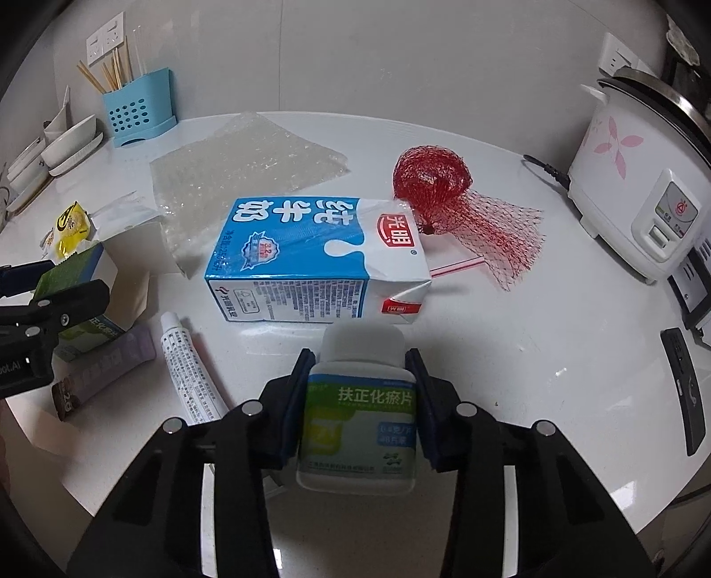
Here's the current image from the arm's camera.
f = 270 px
Point to the blue milk carton. <311, 262>
Find a white tube. Give the pixel, then the depth in cm. <189, 369>, 11cm
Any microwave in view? no
Find a white pill bottle and give the pixel. <359, 427>
